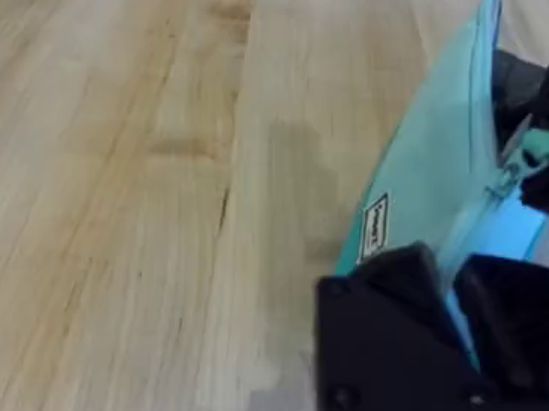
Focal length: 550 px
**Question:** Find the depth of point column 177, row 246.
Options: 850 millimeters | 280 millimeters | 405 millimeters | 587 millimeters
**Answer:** 280 millimeters

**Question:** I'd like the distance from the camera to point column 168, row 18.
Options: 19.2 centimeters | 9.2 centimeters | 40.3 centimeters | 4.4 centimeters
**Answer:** 40.3 centimeters

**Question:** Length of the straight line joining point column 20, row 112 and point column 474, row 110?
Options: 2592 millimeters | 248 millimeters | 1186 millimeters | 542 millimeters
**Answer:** 248 millimeters

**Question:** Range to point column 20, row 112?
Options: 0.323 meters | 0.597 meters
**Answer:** 0.323 meters

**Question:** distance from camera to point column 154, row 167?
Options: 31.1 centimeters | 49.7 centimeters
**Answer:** 31.1 centimeters

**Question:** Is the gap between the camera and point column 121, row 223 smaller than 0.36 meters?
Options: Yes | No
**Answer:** Yes

